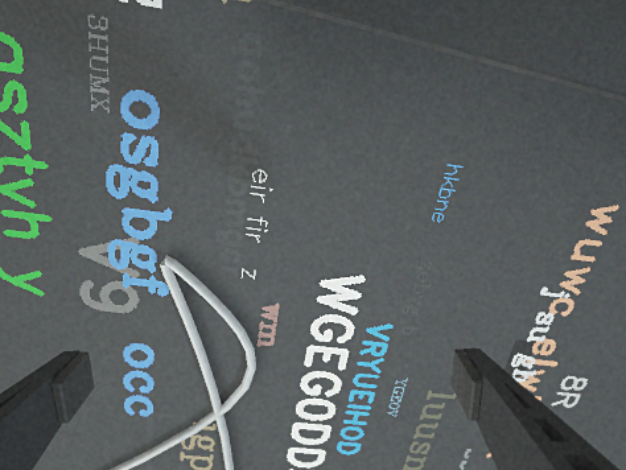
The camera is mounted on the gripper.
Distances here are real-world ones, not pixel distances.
Checking: how far is pixel x=57, y=200 from pixel x=477, y=206? Reply in plain English.
=> Best guess: 14.5 centimetres.
Is pixel x=57, y=200 less than 6 centimetres from the camera? (yes/no)
=> no
distance from camera to pixel x=114, y=173? Reply in plain English.
=> Looks like 14.9 centimetres.
Measure how far pixel x=609, y=342 and pixel x=485, y=226 are from each other. Reply in plain English.
=> They're about 7.9 centimetres apart.
